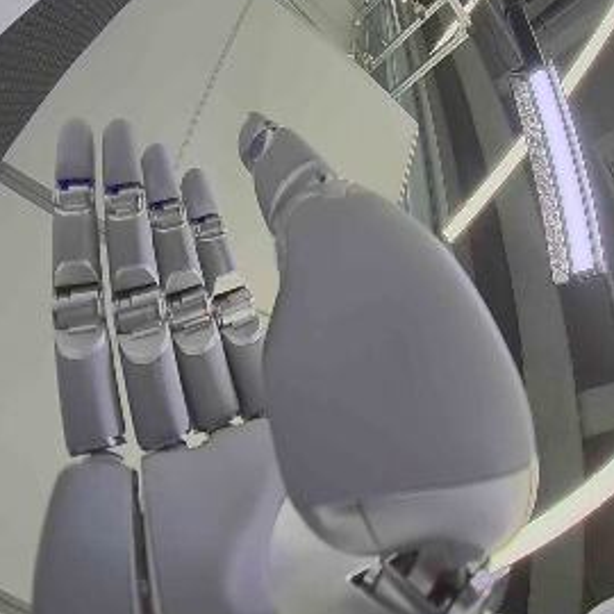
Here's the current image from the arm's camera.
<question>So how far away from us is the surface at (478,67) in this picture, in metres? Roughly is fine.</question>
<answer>Close to 1.86m.</answer>
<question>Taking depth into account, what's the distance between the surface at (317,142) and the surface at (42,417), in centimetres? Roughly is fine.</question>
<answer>My estimate is 122cm.</answer>
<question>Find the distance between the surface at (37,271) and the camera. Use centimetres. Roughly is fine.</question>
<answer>Approximately 78cm.</answer>
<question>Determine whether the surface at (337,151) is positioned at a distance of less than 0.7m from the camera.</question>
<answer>No.</answer>
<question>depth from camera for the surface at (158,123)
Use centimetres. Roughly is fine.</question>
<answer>80cm.</answer>
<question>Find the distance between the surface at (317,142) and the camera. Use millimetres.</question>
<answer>The surface at (317,142) sits about 1014mm away.</answer>
